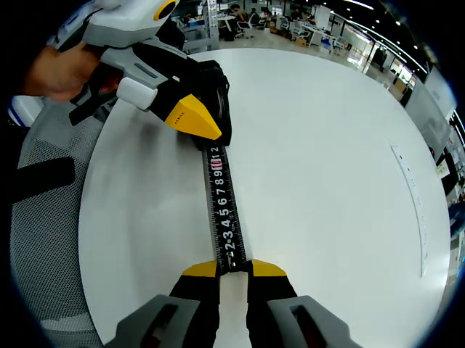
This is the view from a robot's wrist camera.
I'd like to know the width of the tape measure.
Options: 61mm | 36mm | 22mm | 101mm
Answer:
22mm
